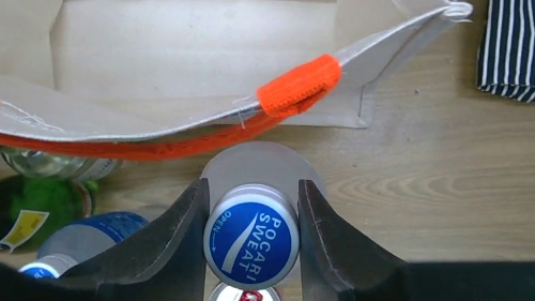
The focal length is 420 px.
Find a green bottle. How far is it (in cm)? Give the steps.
Pixel: (8, 215)
Edge pixels: (11, 177), (11, 251)
Size in the image = 251 - 177 = 74 px
True size ≈ 5.6 cm
Depth = focal length · true size / size in the image = 420 · 5.6 / 74 = 31.8 cm
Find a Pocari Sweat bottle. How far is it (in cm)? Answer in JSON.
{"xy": [253, 228], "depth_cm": 12.5}
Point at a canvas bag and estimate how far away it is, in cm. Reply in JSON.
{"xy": [105, 10], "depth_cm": 44.3}
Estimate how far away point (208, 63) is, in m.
0.435
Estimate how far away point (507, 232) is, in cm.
40.9
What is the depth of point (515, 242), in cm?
40.8
